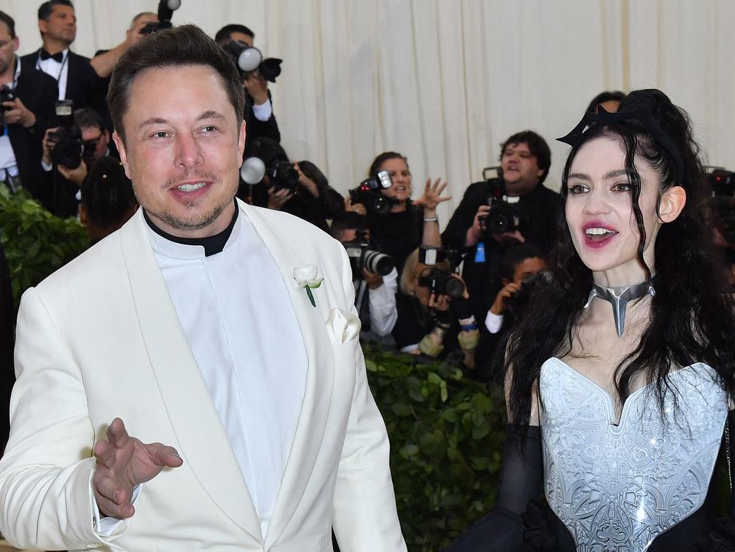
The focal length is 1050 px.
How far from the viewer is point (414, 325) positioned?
5.26 meters

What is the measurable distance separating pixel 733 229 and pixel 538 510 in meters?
3.26

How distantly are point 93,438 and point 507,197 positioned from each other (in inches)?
160

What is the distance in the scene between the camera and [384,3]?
29.3ft

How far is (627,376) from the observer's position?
7.55 ft

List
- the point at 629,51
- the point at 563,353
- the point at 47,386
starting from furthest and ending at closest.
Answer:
the point at 629,51 → the point at 563,353 → the point at 47,386

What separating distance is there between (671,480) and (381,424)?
2.10 feet

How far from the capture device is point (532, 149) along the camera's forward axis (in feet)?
18.8

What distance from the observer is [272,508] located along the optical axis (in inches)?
77.9

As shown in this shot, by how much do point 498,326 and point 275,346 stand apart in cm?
279

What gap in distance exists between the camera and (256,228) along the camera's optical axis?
7.41 ft

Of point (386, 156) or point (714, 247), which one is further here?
point (386, 156)

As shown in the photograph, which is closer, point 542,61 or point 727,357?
point 727,357

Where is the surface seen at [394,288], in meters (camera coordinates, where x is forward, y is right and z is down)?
(5.26, 0.14, 0.06)

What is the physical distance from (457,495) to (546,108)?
527 centimetres

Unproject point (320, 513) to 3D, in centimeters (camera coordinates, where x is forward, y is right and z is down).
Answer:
(207, -9, 46)

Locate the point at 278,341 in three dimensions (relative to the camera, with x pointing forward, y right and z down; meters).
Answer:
(2.11, -0.18, 0.13)

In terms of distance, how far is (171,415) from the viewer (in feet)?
6.39

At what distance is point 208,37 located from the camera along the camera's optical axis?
2.19 meters

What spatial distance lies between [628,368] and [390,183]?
133 inches

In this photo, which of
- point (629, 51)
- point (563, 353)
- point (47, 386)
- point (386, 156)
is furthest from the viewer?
point (629, 51)

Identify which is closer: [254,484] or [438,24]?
[254,484]

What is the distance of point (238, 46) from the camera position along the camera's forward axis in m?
5.28
